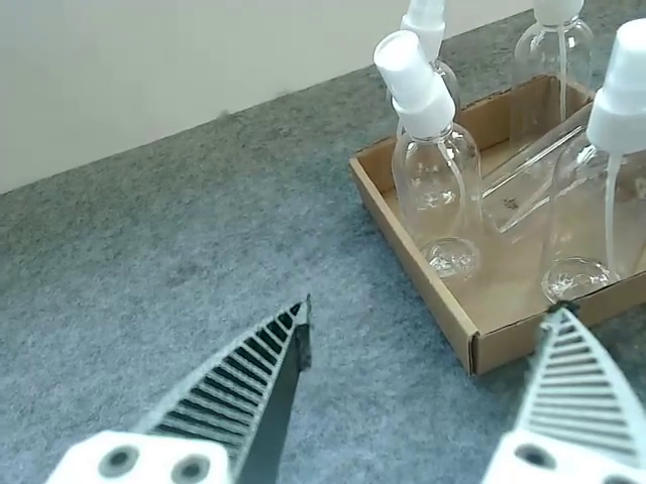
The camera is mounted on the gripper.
From where this photo was taken, how far away is the point at (158, 140) (inches)? No need to be exact. Spell it out.
Answer:
Eighteen inches.
Not the pixel distance, the real one: how far is the point at (158, 140) from the point at (131, 205) (inches)? No need to be exact. Spell it out.
Answer:
Four inches.
Depth of the point at (636, 89) from the viewer (inches)? No need to be exact. Spell it out.
Answer:
Six inches.
Which of these two is further from the camera: the point at (329, 116), the point at (611, 104)?
Answer:
The point at (329, 116).
